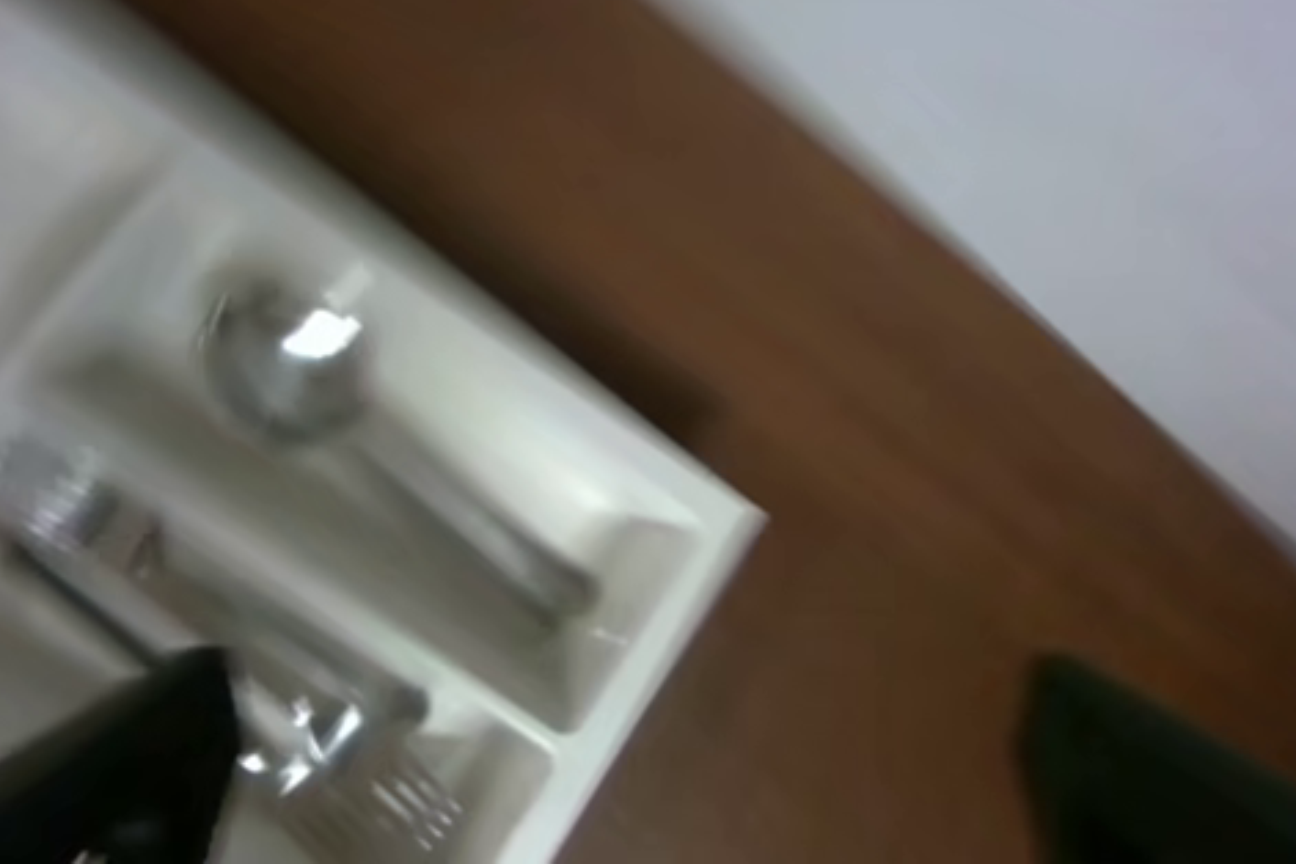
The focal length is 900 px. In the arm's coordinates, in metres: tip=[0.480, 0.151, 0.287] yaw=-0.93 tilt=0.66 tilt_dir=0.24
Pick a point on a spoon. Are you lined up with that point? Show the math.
Spoon: at (282, 342)
Going straight down, the gripper lands at: (414, 565)
Gap right in the picture ≈ -0.058 m
Gap up in the picture ≈ 0.091 m
Picture right, in the arm's axes = (cos(yaw), sin(yaw)) = (cos(-0.93), sin(-0.93)) = (0.598, -0.802)
Picture up, in the arm's axes = (-sin(yaw), cos(yaw)) = (0.802, 0.598)
Move = gap right × picture right + gap up × picture up = -0.058 × (0.598, -0.802) + 0.091 × (0.802, 0.598) = (0.038, 0.101) m
Target = tip + move = (0.480, 0.151) + (0.038, 0.101) = (0.518, 0.252) m
Distance to move = √(0.038² + 0.101²) = 0.108 m
Lined up (within 0.02 m)? 0.108 ≥ 0.02, so no
